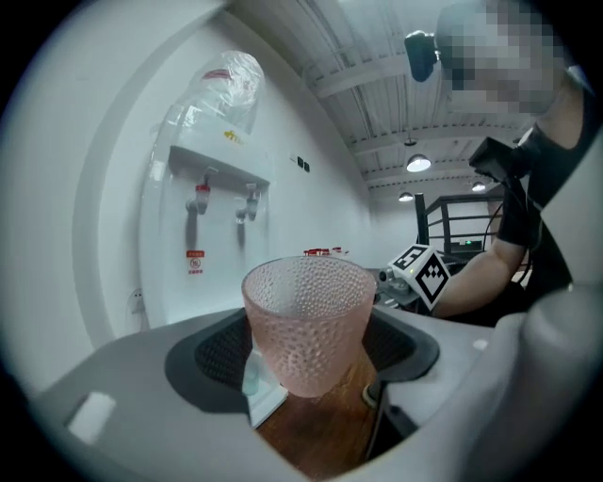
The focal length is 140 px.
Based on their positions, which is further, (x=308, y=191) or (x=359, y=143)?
(x=359, y=143)

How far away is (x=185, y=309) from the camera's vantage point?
197mm

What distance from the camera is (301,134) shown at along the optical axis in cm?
140.4

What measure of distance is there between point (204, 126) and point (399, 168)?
20.040ft

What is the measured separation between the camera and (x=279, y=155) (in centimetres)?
109.5

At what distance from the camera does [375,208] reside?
5736mm

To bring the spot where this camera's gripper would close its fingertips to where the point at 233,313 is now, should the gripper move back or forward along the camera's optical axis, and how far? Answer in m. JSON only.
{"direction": "back", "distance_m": 0.041}

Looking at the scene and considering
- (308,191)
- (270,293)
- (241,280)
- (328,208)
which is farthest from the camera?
(328,208)

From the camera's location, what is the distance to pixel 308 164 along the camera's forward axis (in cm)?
151.8

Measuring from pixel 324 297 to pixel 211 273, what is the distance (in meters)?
0.257

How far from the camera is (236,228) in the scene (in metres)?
0.314

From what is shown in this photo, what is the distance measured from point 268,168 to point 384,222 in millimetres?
6175

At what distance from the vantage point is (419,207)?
2007mm

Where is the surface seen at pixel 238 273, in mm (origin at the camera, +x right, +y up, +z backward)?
(-153, -79, -310)

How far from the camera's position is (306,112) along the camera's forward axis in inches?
60.86

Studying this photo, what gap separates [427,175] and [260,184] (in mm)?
7060

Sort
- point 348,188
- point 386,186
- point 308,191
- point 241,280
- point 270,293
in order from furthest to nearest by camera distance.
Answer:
point 386,186
point 348,188
point 308,191
point 241,280
point 270,293

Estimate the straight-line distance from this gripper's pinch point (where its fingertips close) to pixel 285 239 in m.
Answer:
1.039

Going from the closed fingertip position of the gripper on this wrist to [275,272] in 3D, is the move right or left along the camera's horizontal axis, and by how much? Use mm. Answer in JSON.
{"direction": "left", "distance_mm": 28}

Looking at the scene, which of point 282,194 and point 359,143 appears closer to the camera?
point 282,194

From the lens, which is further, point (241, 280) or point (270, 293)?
point (241, 280)

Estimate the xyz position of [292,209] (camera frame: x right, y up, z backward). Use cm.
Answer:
(-10.4, 26.7, -123.2)

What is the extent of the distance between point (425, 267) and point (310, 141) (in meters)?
1.921

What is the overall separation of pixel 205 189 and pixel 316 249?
95.6 centimetres

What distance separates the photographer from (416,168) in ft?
8.227

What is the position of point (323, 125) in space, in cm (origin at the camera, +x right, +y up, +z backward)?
(32.3, 192.7, -200.7)

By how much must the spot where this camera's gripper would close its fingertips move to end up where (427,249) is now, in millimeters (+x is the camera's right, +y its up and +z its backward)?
(174, 38, -62)
